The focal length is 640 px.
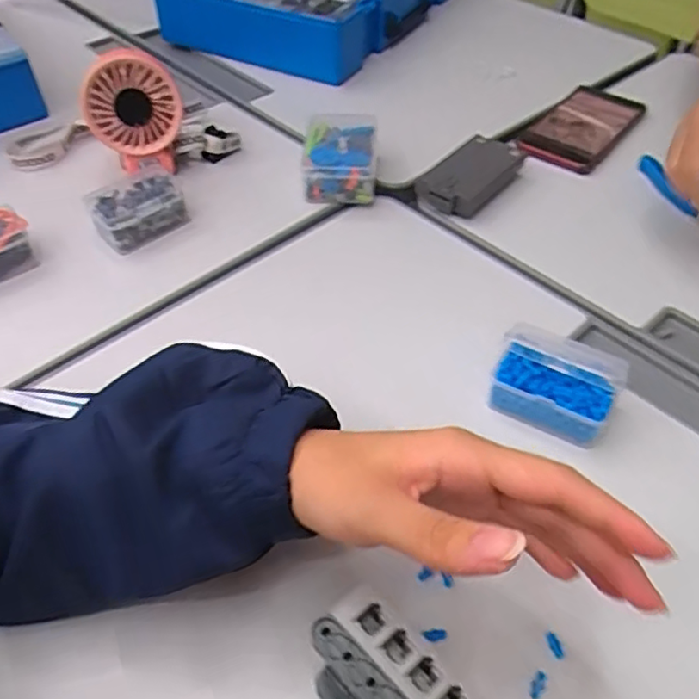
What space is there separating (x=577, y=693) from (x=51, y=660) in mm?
255

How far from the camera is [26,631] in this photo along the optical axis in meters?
0.323

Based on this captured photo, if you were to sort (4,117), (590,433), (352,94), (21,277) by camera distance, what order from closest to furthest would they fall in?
1. (590,433)
2. (21,277)
3. (4,117)
4. (352,94)

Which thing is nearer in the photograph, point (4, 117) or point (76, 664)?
point (76, 664)

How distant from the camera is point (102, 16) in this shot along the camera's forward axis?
32.96 inches

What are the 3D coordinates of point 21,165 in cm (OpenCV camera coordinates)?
(-31.4, -17.6, 60.7)

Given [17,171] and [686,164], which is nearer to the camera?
[686,164]

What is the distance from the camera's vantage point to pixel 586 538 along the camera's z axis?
250 millimetres

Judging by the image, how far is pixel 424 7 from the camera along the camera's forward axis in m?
0.823

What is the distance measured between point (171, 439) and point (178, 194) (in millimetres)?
296

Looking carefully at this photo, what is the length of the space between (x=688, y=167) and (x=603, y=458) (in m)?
0.227

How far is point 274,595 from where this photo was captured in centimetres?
33.5

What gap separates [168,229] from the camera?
0.532 metres

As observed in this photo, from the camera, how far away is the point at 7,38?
62.5cm

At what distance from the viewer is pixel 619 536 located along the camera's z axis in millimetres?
236

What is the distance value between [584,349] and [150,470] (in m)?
0.305

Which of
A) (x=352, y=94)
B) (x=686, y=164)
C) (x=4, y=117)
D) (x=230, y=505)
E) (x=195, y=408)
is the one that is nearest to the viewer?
(x=230, y=505)

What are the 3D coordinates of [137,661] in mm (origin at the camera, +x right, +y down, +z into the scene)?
(-104, 153, 311)

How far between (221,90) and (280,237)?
32.3 centimetres

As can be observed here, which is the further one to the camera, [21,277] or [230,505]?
[21,277]

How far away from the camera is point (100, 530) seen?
0.281 m

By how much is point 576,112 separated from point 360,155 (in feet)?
0.827

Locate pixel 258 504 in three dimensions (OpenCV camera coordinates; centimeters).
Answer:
(-3.8, 6.4, 26.4)
